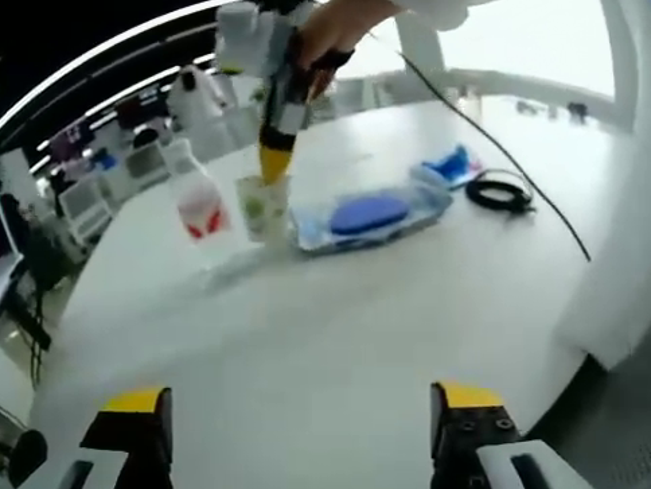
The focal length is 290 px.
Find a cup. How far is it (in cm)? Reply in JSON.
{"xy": [262, 204], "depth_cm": 33.0}
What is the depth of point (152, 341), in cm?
30.1
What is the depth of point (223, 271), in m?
0.380
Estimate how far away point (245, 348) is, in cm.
26.3
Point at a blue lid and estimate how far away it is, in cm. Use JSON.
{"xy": [370, 212], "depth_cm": 37.7}
